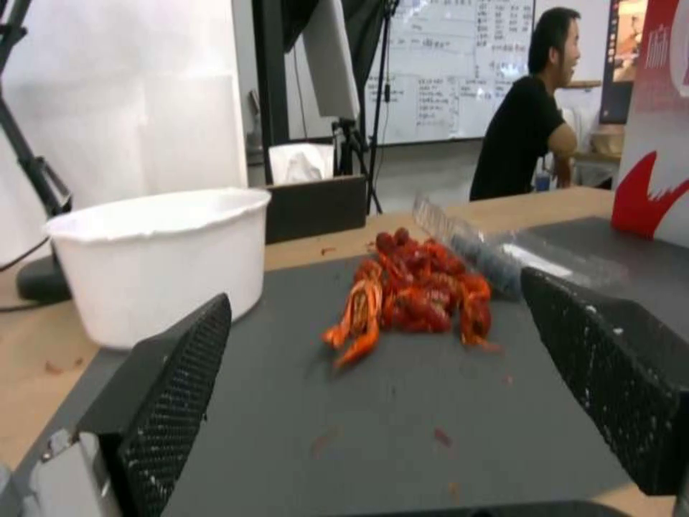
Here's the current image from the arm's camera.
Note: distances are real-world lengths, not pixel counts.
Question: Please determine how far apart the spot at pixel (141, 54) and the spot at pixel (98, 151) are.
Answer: 6.0 inches

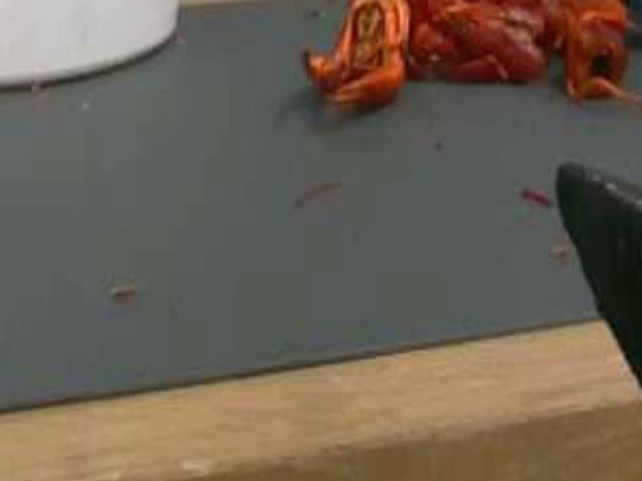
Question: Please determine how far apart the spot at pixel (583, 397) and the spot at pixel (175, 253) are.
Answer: 4.5 inches

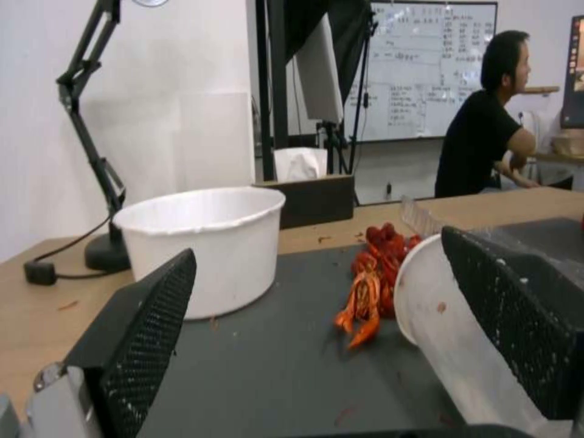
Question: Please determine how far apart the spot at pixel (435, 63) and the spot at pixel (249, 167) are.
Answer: 98.4 inches

